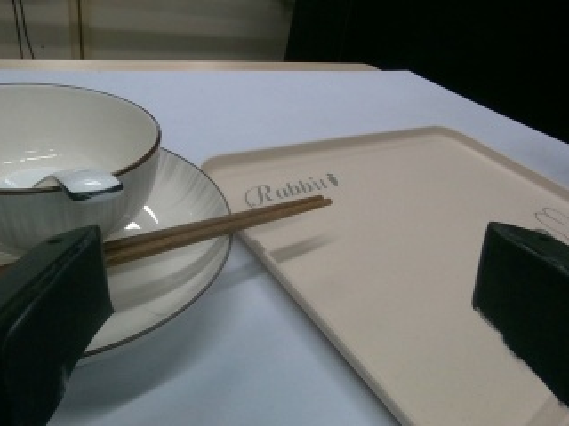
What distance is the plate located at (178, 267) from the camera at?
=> about 213 mm
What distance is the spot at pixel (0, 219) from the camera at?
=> about 139 mm
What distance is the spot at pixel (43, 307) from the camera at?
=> about 62 mm
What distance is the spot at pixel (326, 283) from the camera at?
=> about 244 mm
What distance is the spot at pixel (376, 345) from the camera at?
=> about 216 mm
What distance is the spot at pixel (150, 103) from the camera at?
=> about 395 mm
